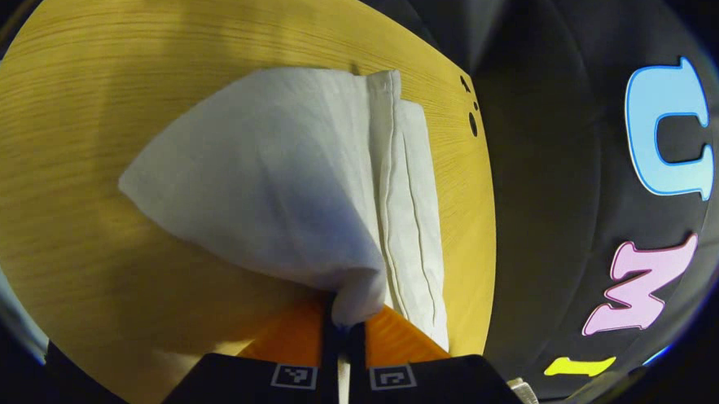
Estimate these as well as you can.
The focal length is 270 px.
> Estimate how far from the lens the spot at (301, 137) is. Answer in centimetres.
13.1 cm
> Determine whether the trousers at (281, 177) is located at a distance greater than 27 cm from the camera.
No
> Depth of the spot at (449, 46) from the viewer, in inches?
20.5 in
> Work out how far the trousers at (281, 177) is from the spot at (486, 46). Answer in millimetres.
667 mm
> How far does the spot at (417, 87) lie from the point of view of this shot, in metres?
0.274 m
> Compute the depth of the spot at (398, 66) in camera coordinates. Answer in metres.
0.240 m
